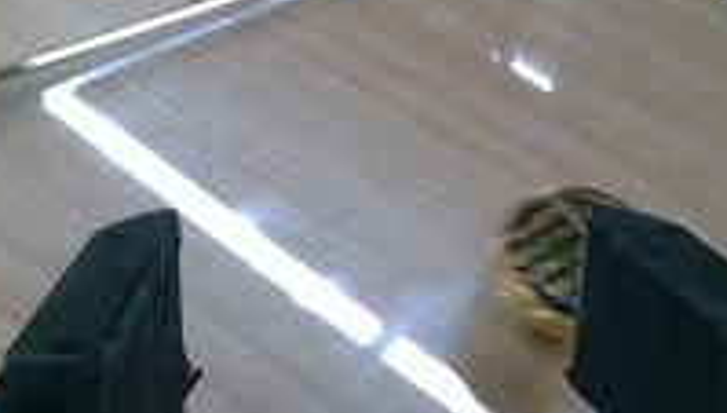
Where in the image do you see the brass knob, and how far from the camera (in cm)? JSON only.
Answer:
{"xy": [542, 261], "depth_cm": 15.4}

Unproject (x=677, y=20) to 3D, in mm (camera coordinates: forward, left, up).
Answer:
(241, -93, 55)

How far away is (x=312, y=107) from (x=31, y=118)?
7.4 centimetres

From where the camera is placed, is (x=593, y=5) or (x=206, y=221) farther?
(x=593, y=5)

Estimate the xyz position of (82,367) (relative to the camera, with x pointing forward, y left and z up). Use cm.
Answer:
(6.6, 2.4, -1.4)

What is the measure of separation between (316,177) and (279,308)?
38 mm

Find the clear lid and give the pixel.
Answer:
[706, 115]

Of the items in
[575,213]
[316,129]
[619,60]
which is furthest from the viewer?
[619,60]

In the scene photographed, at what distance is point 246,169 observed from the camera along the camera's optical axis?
19.7 cm

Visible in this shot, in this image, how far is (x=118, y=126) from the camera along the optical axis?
203 millimetres

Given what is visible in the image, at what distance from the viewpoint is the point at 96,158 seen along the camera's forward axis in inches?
7.71

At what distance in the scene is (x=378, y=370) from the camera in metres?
0.17

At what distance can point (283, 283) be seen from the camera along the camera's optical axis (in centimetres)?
18.0

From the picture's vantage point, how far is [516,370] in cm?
17.2

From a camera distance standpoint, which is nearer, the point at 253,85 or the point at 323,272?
the point at 323,272

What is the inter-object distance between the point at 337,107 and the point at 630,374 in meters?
0.14

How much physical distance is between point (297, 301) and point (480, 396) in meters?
0.04

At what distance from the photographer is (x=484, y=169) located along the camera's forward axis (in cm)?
20.3

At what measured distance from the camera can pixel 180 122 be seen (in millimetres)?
205
